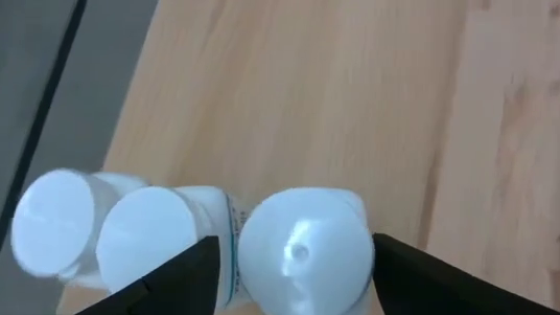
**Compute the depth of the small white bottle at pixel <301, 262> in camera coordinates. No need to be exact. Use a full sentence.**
Looking through the camera, the small white bottle at pixel <301, 262> is about 4 in away.

